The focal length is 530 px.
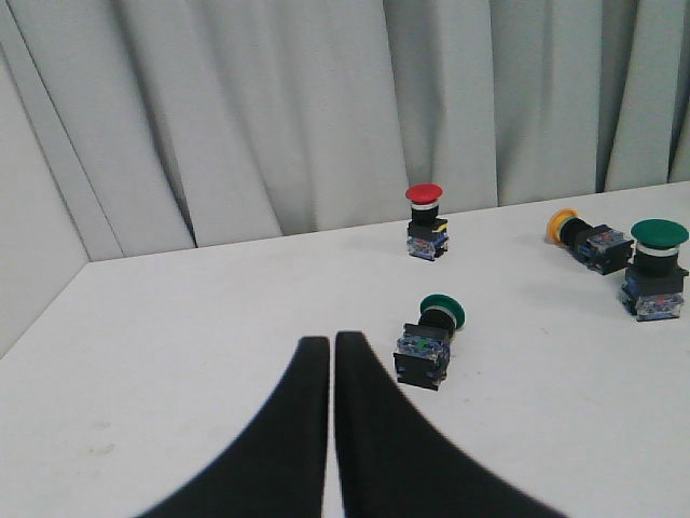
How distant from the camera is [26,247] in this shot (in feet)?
1.978

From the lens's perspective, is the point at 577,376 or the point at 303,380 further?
the point at 577,376

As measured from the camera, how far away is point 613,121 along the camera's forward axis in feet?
2.066

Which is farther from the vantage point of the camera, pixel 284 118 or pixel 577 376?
pixel 284 118

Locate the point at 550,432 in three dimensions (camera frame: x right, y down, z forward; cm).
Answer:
(13.6, 12.9, 35.5)

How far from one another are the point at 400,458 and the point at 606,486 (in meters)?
0.311

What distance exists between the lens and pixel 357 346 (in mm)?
107

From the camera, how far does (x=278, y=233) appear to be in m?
0.703

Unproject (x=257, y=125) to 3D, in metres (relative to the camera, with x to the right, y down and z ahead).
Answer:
(-0.106, -0.134, 0.642)

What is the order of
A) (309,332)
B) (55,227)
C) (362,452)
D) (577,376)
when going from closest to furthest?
(362,452), (577,376), (309,332), (55,227)

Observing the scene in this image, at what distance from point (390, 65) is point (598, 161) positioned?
286mm

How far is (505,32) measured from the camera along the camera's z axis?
23.16 inches

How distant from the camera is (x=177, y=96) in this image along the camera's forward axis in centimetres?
60.4

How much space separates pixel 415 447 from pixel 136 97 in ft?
2.070

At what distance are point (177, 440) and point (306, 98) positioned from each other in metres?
0.379

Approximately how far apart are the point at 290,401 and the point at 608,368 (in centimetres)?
37.7

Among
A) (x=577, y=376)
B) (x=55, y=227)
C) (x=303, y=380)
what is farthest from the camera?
(x=55, y=227)

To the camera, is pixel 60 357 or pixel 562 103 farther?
pixel 562 103

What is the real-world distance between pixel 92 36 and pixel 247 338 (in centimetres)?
36.6

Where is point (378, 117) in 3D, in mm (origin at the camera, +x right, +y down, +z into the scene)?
(40, -139, 615)

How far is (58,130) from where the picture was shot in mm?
624

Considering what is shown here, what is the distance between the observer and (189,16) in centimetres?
56.0

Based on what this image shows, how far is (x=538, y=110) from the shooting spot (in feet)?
2.022
